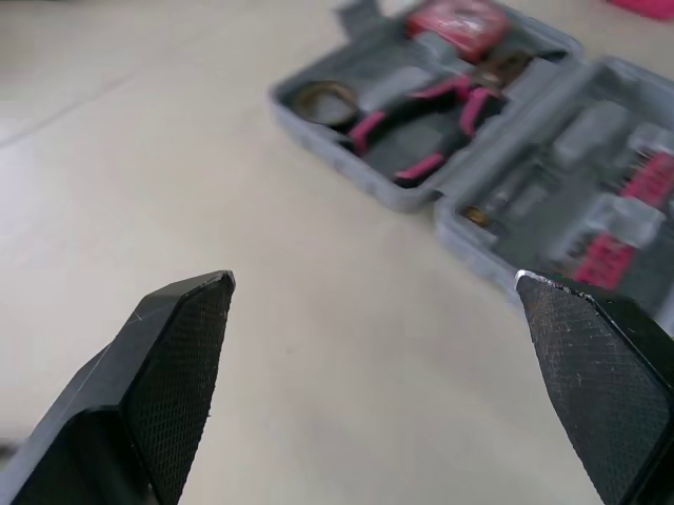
> Am I right that the point at (14, 222) is closer to the camera than the point at (548, 278), or not?
No.
> What's farther from the viewpoint: the point at (296, 426) or the point at (602, 472)? Reply in plain English.
Measured from the camera, the farther of the point at (296, 426) and the point at (602, 472) is the point at (296, 426).
> Estimate how far from the lens the point at (603, 68) is. Roughly is fine. Reply in plain English.
The point at (603, 68) is at a depth of 28cm.
> Please compute the straight-line distance between the point at (548, 278) and the point at (602, 472). Roughly is fine. Reply in plain English.
The distance of the point at (548, 278) from the point at (602, 472) is about 4cm.
